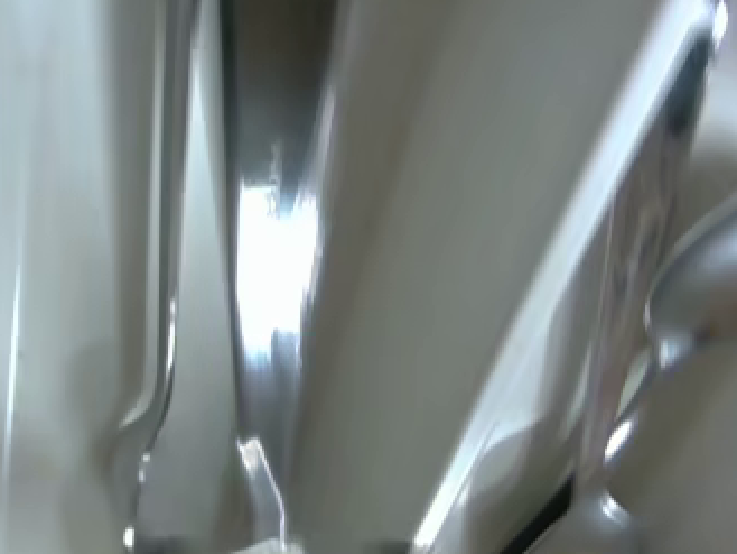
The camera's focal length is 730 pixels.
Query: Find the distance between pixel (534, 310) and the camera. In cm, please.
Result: 18.3
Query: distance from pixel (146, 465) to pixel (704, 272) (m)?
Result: 0.144
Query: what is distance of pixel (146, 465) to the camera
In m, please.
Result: 0.181
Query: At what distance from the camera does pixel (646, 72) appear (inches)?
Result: 6.2
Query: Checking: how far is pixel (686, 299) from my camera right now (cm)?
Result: 18.6
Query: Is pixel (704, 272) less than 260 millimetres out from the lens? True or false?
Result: true
